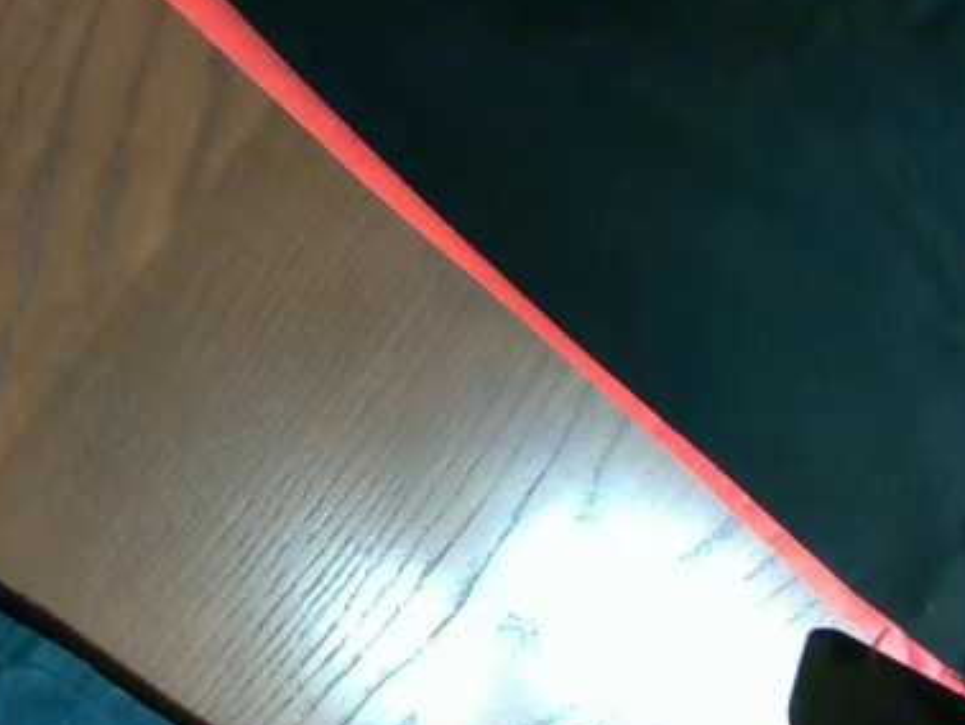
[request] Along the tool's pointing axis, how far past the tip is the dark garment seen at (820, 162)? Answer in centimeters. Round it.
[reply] 20 cm
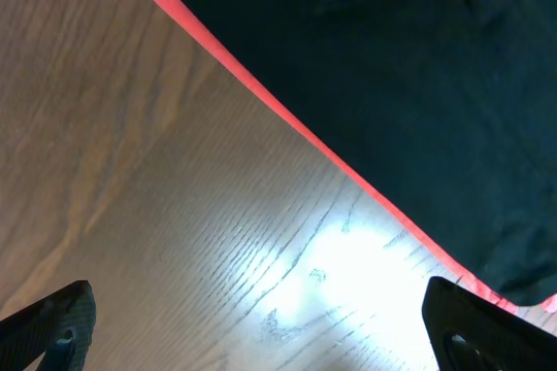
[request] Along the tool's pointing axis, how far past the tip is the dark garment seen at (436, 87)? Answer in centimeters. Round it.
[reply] 20 cm
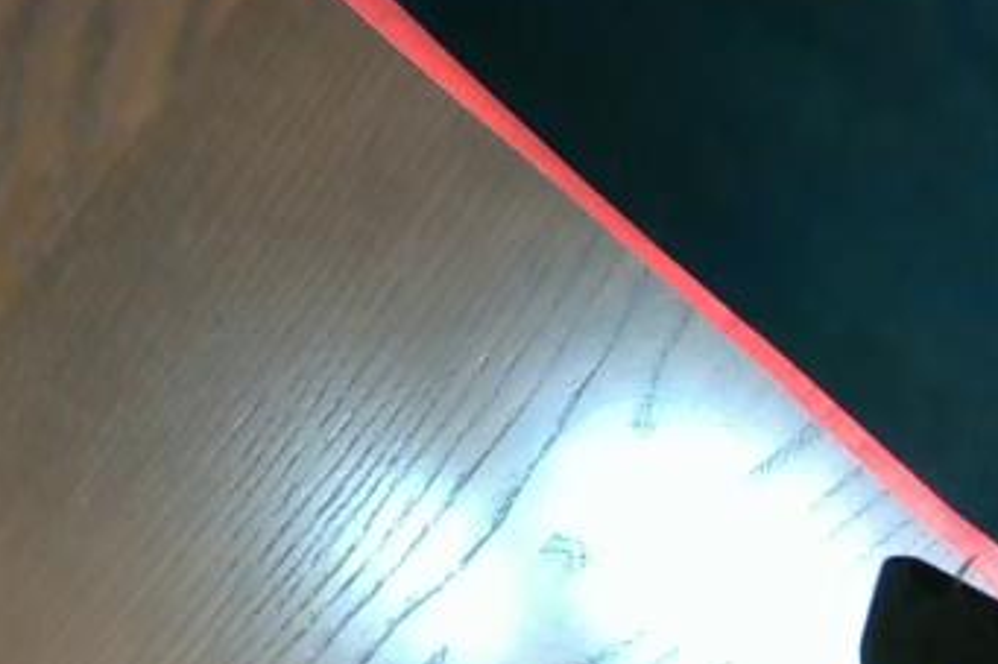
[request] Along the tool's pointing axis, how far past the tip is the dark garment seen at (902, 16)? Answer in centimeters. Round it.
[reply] 20 cm
